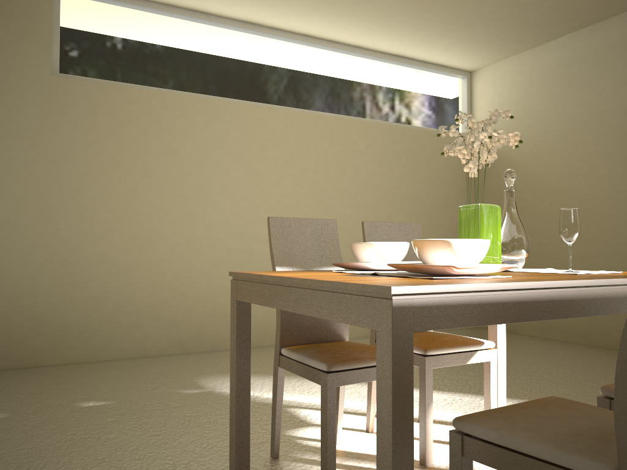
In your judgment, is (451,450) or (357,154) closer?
(451,450)

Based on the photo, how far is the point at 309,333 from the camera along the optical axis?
91.1 inches

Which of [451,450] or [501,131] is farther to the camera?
[501,131]

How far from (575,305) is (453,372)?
2.59 m

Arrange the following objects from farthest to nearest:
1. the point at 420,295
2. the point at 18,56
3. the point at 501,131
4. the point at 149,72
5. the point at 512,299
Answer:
the point at 149,72
the point at 18,56
the point at 501,131
the point at 512,299
the point at 420,295

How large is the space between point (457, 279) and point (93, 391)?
2.68 m

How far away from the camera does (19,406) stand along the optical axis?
9.96 feet

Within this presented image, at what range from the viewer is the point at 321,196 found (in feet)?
17.3

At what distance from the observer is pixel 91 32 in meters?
4.40

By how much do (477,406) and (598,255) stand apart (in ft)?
8.81

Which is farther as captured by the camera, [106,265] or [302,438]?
[106,265]

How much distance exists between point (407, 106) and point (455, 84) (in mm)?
789

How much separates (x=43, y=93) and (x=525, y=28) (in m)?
4.29

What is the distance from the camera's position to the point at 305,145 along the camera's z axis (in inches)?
205

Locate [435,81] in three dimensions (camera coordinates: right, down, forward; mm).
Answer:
(1388, -1743, 6172)

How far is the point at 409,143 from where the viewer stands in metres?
5.81

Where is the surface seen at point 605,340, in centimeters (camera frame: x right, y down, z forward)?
(264, 96, 491)

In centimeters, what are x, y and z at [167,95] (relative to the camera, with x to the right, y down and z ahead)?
(-123, -118, 457)

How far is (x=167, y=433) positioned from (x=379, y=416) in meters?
1.70

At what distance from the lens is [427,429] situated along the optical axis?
2.20 m

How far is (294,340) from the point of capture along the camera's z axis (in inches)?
89.5

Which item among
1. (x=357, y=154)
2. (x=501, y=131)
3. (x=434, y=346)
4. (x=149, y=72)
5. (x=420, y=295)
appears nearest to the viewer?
(x=420, y=295)

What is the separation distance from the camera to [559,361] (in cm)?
430
